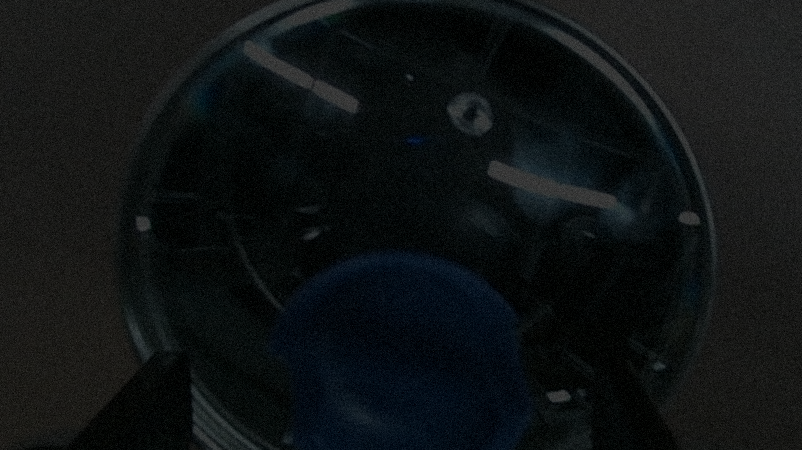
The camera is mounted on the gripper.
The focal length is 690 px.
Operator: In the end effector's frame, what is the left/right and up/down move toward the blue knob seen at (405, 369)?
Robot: right: 0.1 inches, then up: 0.5 inches
